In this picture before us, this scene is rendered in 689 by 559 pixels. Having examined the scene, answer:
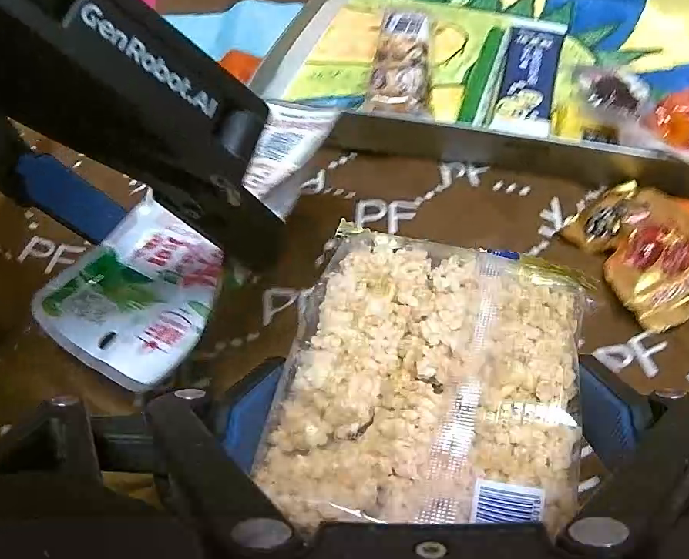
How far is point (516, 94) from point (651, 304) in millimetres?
188

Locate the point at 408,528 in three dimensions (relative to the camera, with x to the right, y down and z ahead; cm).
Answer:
(0.6, 2.8, 6.0)

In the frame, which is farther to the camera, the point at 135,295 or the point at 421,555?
the point at 135,295

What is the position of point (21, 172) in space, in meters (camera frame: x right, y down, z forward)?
(-0.120, -0.036, 0.185)

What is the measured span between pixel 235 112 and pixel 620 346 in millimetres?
183

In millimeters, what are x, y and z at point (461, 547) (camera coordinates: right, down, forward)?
(12, 29, 57)

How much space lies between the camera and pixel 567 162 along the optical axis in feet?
0.999

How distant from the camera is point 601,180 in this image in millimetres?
305

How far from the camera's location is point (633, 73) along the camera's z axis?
1.240 ft

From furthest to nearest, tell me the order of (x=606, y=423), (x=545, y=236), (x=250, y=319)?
(x=545, y=236)
(x=250, y=319)
(x=606, y=423)

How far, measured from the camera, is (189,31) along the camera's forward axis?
16.95 inches

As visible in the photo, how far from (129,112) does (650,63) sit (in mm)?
423

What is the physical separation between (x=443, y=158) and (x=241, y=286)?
0.500ft

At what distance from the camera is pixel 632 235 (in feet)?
0.832

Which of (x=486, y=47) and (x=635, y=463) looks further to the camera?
(x=486, y=47)

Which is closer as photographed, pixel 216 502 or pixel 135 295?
pixel 216 502

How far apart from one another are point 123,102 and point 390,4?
1.399 ft

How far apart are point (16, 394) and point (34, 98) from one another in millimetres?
142

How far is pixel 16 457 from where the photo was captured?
7.7 centimetres

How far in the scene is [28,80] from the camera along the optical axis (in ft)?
0.306

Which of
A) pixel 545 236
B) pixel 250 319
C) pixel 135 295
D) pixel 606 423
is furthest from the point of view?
pixel 545 236

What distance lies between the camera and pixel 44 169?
0.630 ft

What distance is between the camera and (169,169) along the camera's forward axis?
119 millimetres
